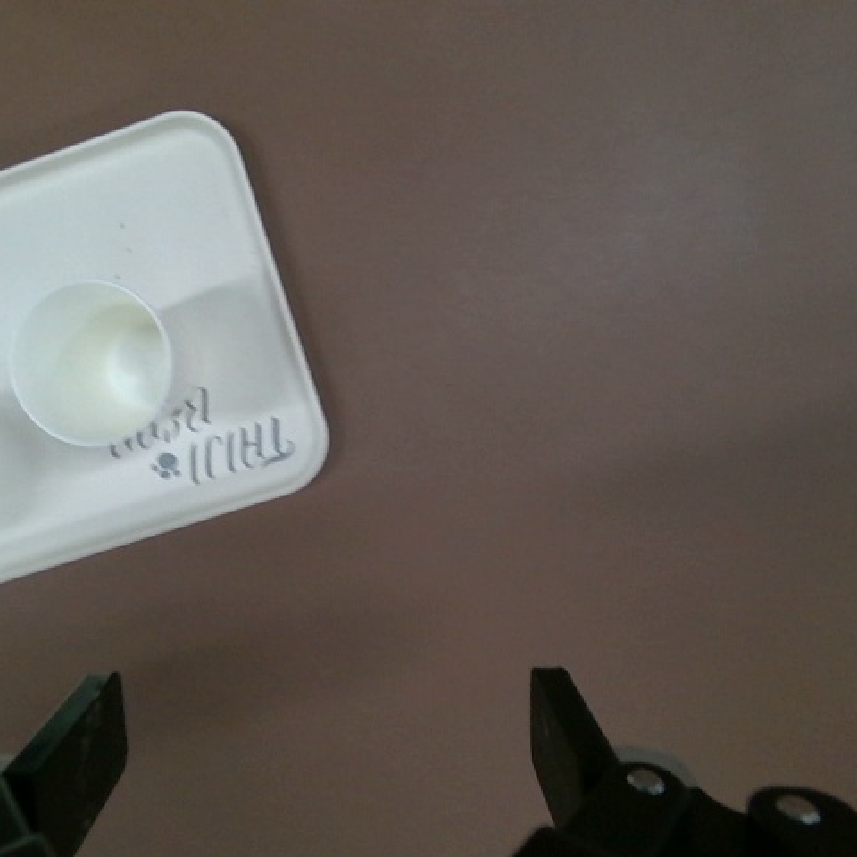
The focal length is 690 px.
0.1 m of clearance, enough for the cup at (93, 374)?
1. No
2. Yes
2
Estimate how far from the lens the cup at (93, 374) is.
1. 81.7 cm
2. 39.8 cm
2
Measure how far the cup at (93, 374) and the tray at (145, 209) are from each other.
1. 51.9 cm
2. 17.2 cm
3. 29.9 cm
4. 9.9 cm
4
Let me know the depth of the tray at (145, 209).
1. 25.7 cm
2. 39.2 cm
2
